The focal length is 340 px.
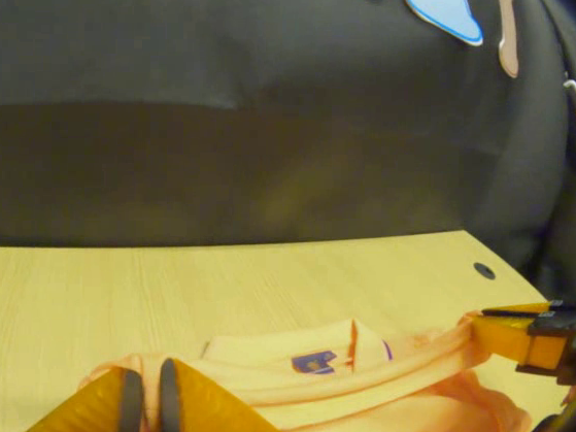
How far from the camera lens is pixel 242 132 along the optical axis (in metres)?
0.318

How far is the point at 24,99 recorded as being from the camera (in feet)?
0.663

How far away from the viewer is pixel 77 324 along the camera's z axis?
213mm

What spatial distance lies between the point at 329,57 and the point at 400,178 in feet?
0.764

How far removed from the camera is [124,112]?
254mm

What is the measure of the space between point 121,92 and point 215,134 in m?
0.101

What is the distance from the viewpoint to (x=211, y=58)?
26.9 cm

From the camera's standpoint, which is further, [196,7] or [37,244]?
[37,244]

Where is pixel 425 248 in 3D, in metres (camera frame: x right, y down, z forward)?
(0.253, 0.062, 0.554)

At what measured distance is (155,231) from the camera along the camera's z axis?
336 mm

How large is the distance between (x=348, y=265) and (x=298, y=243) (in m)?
0.076

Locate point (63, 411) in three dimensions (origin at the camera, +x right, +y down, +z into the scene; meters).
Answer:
(-0.068, 0.080, 0.075)

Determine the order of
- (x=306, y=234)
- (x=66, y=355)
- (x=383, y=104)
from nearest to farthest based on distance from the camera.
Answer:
1. (x=66, y=355)
2. (x=383, y=104)
3. (x=306, y=234)

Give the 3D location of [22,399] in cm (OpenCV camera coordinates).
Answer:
(-15.8, 14.6, 13.3)

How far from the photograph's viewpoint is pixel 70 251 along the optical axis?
0.939 feet

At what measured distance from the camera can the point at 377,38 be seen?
1.101ft

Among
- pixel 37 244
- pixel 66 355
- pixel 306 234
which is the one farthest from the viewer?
pixel 306 234

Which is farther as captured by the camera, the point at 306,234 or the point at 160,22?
the point at 306,234

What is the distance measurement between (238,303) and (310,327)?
0.076 m

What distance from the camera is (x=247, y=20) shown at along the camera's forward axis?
269mm

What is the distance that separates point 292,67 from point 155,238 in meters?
0.257

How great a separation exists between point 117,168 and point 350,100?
270 millimetres
